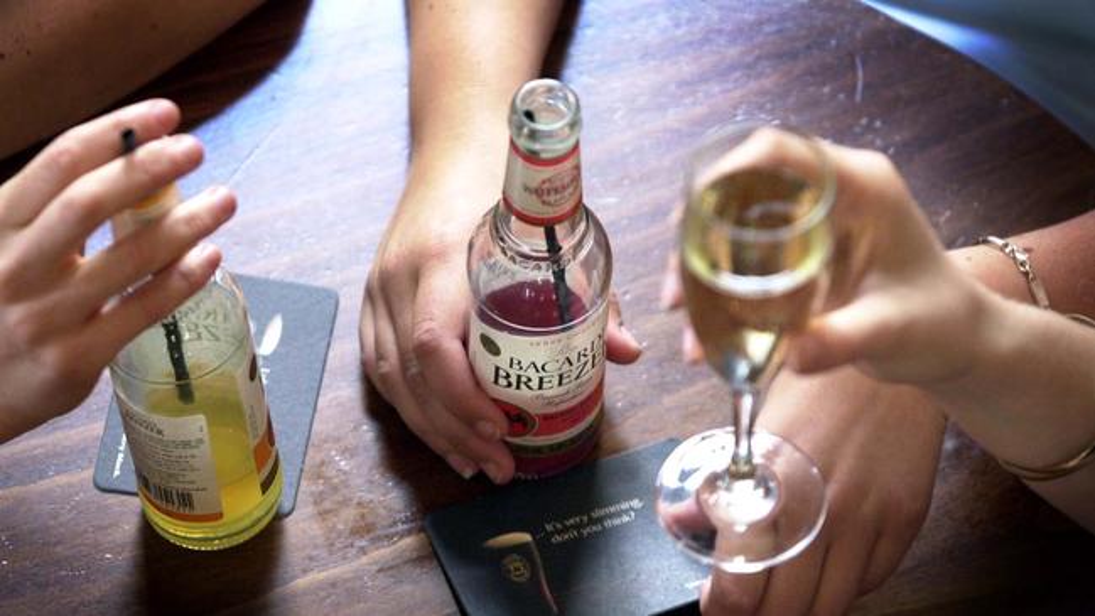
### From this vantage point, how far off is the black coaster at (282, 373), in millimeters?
About 1002 millimeters from the camera.

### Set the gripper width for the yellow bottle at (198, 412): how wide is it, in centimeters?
It measures about 6.0 centimeters.

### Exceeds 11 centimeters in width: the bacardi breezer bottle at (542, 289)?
no

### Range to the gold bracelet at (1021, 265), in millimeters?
Maybe 1001 millimeters.

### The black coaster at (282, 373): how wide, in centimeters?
That'd be about 8.1 centimeters.

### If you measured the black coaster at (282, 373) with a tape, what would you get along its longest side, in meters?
I'd put the black coaster at (282, 373) at 0.133 meters.

